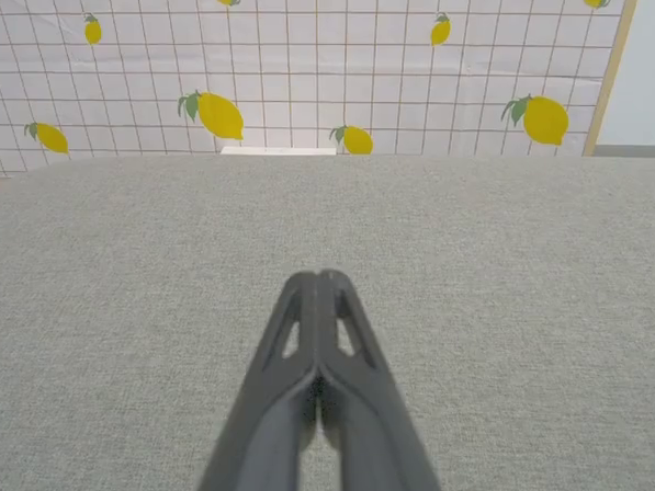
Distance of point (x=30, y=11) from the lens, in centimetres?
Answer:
I'd say 85.0 cm.
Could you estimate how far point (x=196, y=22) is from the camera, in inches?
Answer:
The camera is 34.0 in from point (x=196, y=22).
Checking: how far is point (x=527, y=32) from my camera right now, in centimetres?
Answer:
Estimated at 87.1 cm.
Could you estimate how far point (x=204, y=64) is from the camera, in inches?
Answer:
Maybe 35.6 in.
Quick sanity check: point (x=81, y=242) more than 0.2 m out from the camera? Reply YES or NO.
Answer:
YES
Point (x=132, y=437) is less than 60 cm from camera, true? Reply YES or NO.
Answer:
YES
